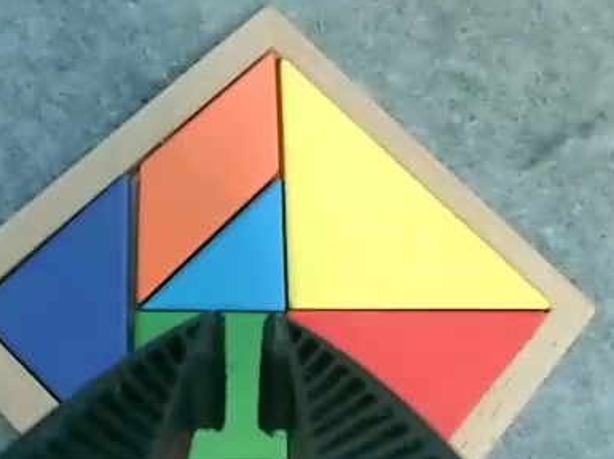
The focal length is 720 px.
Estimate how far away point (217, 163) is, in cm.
18.4
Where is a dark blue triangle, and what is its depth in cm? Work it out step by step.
Location: (67, 305)
Opposite edges: (48, 240), (128, 331)
Apparent span = √((128 - 48)² + (331 - 240)²) = 121 px
True span ≈ 2.9 cm
Depth = focal length · true span / apparent span = 720 · 2.9 / 121 = 17.3 cm
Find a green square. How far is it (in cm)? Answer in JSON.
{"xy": [240, 375], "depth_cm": 16.7}
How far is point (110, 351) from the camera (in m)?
0.17
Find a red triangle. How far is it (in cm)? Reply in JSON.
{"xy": [436, 359], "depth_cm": 17.8}
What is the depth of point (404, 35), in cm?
21.6
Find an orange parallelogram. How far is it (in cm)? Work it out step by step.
Location: (211, 160)
Opposite edges: (169, 138), (238, 211)
Apparent span = √((238 - 169)² + (211 - 138)²) = 100 px
True span ≈ 2.6 cm
Depth = focal length · true span / apparent span = 720 · 2.6 / 100 = 18.7 cm
